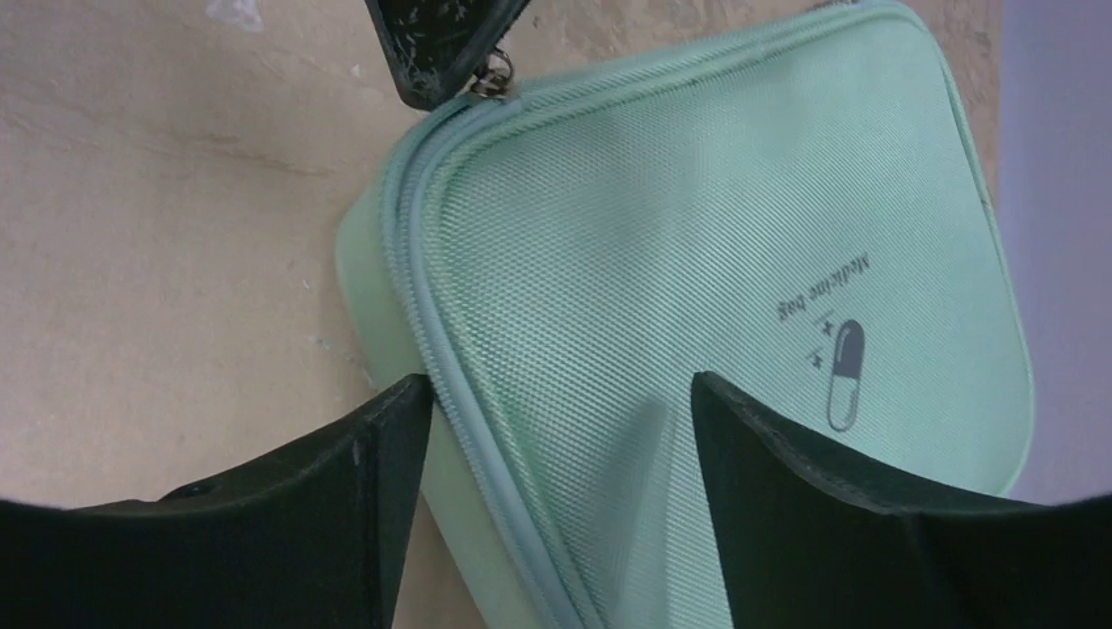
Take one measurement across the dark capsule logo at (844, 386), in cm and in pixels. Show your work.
Real size ≈ 4.0 cm
Endpoints: (839, 430), (852, 320)
Size in pixels = √((852 - 839)² + (430 - 320)²) = 111 px
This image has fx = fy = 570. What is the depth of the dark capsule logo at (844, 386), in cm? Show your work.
Depth = focal length · real size / size in pixels = 570 · 4.0 / 111 = 20.5 cm
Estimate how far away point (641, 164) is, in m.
0.17
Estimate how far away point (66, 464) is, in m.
0.17
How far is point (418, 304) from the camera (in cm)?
13.4
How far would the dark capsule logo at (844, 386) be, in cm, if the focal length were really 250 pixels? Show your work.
Depth = focal length · real size / size in pixels = 250 · 4.0 / 111 = 9.0 cm
